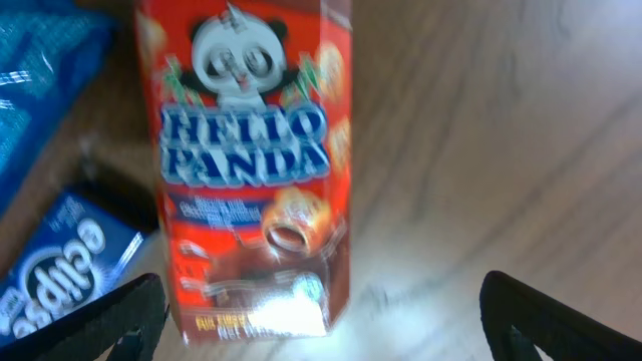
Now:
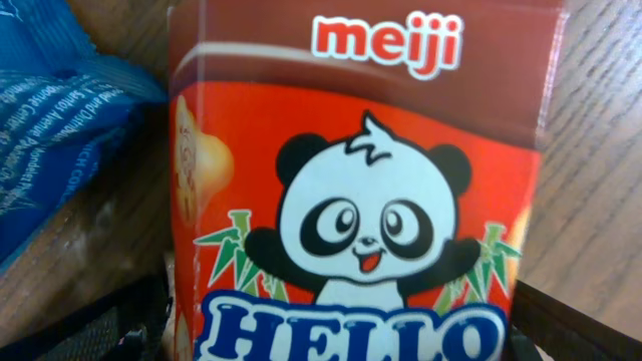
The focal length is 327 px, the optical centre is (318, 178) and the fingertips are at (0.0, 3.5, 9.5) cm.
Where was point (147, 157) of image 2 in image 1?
[117, 76]
